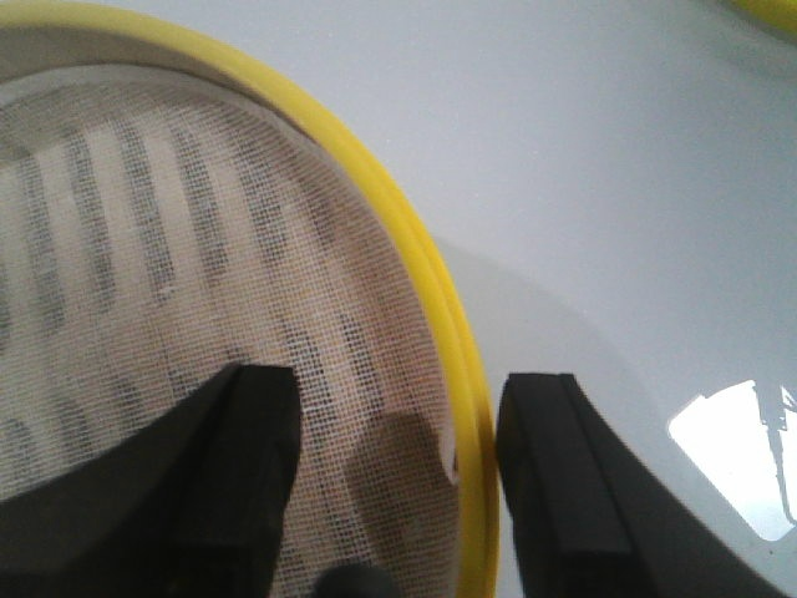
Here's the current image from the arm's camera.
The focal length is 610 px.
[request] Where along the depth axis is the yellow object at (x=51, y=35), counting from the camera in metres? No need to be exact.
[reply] around 0.14m
